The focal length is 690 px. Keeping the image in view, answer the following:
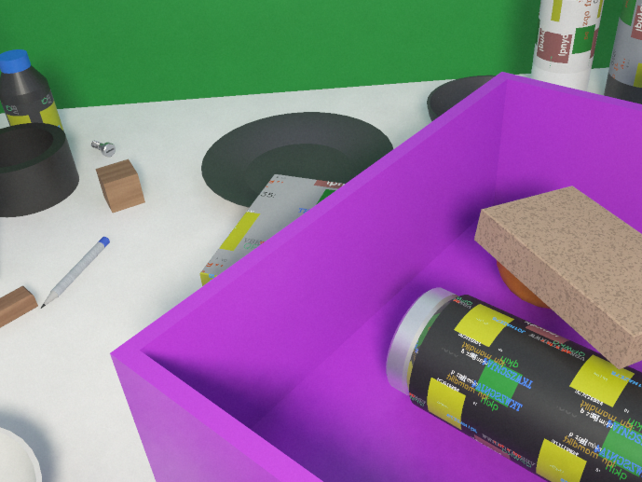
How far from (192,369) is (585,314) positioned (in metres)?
0.21

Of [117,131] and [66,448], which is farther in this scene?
[117,131]

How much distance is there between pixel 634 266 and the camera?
14.81 inches

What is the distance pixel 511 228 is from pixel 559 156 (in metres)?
0.17

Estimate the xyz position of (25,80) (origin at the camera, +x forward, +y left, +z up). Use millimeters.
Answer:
(694, 301, 163)

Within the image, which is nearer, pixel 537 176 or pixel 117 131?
pixel 537 176

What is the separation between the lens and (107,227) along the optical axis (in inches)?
24.52

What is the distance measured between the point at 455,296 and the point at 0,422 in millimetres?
309

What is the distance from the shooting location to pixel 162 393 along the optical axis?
0.31 m

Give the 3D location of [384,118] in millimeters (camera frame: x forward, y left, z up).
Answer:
(756, -69, 133)

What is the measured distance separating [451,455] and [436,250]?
7.37 inches

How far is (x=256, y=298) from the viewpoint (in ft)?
1.27

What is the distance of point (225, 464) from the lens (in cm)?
29.9

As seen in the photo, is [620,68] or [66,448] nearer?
[66,448]

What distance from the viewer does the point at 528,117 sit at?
21.34 inches

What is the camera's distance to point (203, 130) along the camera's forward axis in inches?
29.98

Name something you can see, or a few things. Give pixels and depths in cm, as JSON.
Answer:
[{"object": "cube", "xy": [120, 185], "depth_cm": 63.1}, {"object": "bolt", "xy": [104, 148], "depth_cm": 71.8}, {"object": "box", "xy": [588, 270], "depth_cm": 37.0}]

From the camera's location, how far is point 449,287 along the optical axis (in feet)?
1.72
